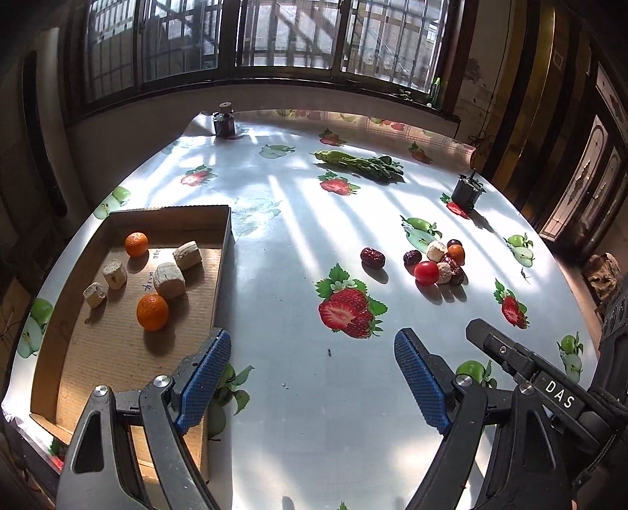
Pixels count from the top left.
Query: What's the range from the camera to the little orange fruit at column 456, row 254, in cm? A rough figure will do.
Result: Around 30cm.
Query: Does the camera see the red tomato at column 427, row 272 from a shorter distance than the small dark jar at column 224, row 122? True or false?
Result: True.
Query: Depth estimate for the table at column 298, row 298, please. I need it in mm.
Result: Around 251mm.
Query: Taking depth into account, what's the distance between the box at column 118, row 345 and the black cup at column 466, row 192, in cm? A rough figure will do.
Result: Around 63cm.
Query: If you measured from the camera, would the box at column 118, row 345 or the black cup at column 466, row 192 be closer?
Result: The box.
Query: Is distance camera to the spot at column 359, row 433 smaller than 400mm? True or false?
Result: True.
